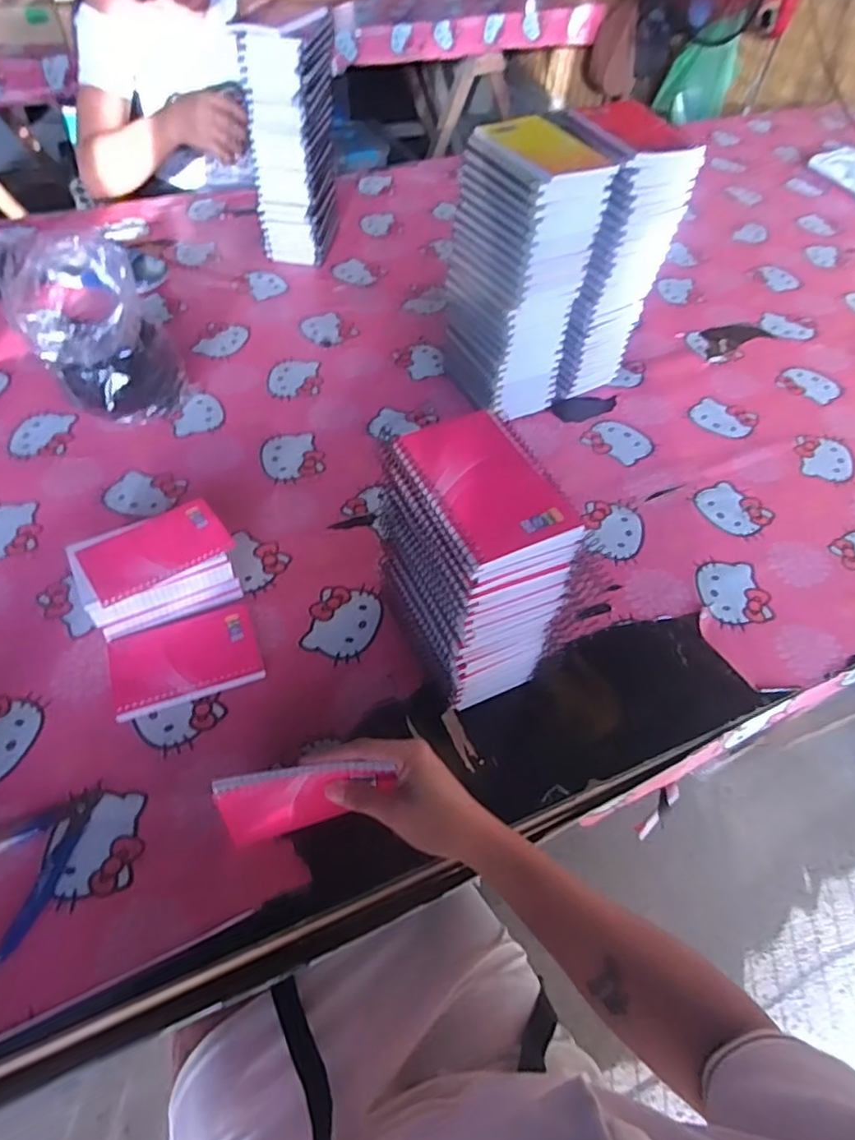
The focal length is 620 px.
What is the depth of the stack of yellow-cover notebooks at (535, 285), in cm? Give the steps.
Edge pixels: (552, 122), (473, 404)
Actual span ≈ 34.3 cm
Apparent span = sqrt((552 - 473)^2 + (404 - 122)^2) = 293 px
Distance from the camera = focal length * actual span / apparent span = 620 * 34.3 / 293 = 72.6 cm
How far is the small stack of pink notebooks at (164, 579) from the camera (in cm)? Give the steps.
Edge pixels: (79, 597), (233, 543)
Actual span ≈ 15.8 cm
Apparent span = sqrt((233 - 79)^2 + (597 - 543)^2) = 163 px
Distance from the camera = focal length * actual span / apparent span = 620 * 15.8 / 163 = 60.1 cm
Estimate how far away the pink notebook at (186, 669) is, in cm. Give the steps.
Edge pixels: (110, 685), (257, 640)
Actual span ≈ 14.1 cm
Apparent span = sqrt((257 - 110)^2 + (685 - 640)^2) = 154 px
Distance from the camera = focal length * actual span / apparent span = 620 * 14.1 / 154 = 56.8 cm
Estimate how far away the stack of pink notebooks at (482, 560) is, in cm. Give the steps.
Edge pixels: (478, 411), (478, 705)
Actual span ≈ 24.7 cm
Apparent span = 705 - 411 = 294 px
Distance from the camera = focal length * actual span / apparent span = 620 * 24.7 / 294 = 52.1 cm
